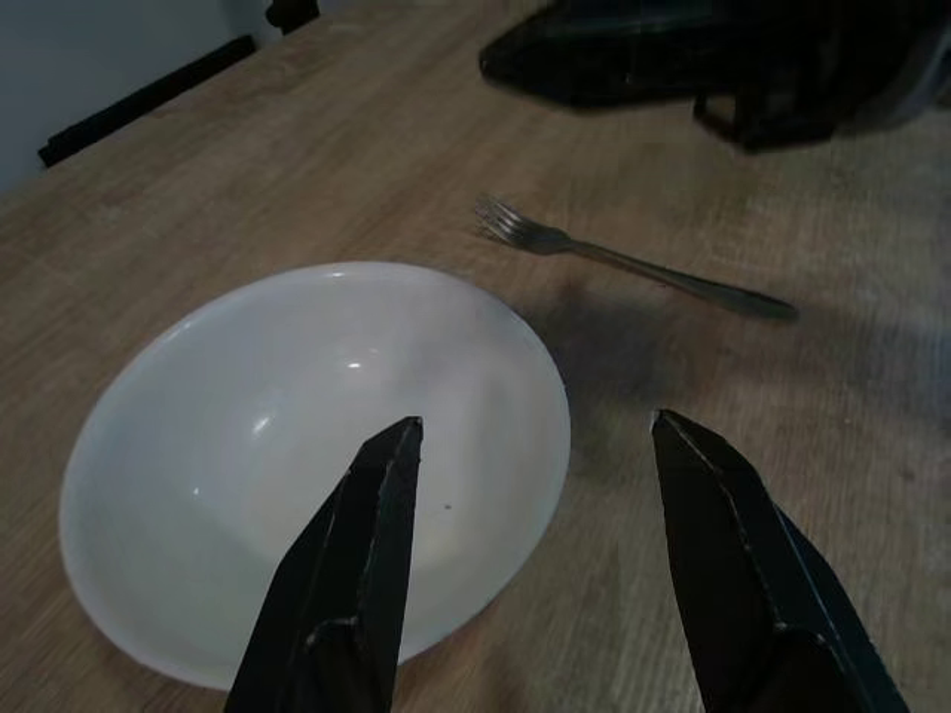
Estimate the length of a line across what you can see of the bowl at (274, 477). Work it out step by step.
Actual size ≈ 15.2 cm
Opposite edges: (59, 513), (568, 428)
Size in pixels = sqrt((568 - 59)^2 + (513 - 428)^2) = 516 px
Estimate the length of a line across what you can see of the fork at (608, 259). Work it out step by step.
Actual size ≈ 16.2 cm
Opposite edges: (476, 212), (773, 319)
Size in pixels = sqrt((773 - 476)^2 + (319 - 212)^2) = 316 px
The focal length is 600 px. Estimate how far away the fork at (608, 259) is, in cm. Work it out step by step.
Depth = focal length * actual size / size in pixels = 600 * 16.2 / 316 = 30.8 cm
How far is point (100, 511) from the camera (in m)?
0.171
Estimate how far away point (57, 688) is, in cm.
17.8
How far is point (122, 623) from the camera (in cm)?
15.2
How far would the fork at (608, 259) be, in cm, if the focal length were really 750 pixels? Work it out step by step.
Depth = focal length * actual size / size in pixels = 750 * 16.2 / 316 = 38.4 cm
